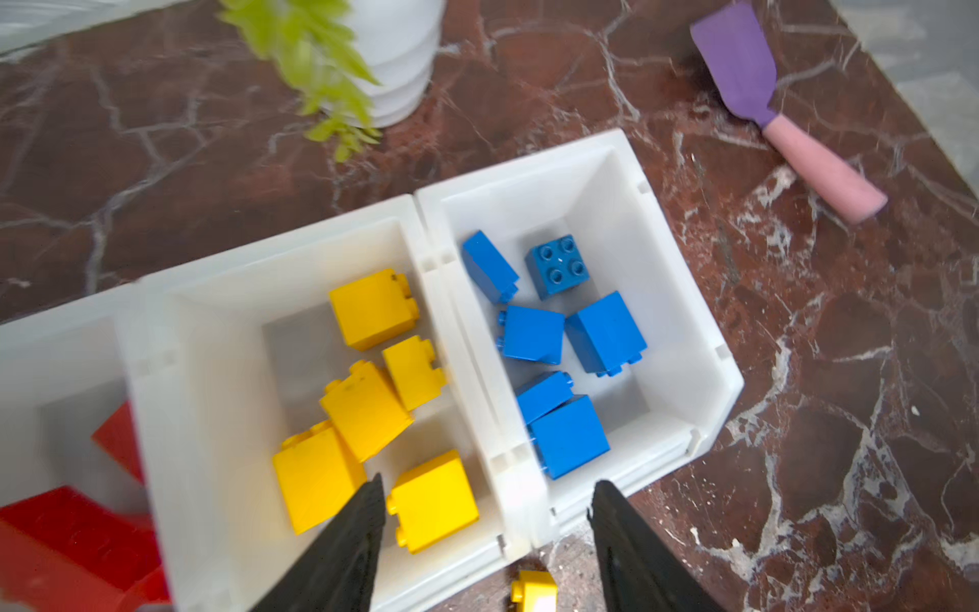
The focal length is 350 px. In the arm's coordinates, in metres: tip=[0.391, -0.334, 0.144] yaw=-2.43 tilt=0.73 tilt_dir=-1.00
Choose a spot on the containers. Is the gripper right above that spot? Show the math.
Containers: at (529, 175)
Going straight down, the gripper lands at: (460, 444)
Offset right in the picture ≈ 0.031 m
Offset up in the picture ≈ 0.131 m
Picture right, in the arm's axes = (cos(yaw), sin(yaw)) = (cos(-2.43), sin(-2.43)) = (-0.757, -0.653)
Picture up, in the arm's axes = (-sin(yaw), cos(yaw)) = (0.653, -0.757)
Move = offset right × picture right + offset up × picture up = 0.031 × (-0.757, -0.653) + 0.131 × (0.653, -0.757) = (0.062, -0.119) m
New position = tip + move = (0.391, -0.334) + (0.062, -0.119) = (0.453, -0.453) m
Distance to move = √(0.062² + (-0.119)²) = 0.134 m
Lined up (within 0.02 m)? 0.134 ≥ 0.02, so no
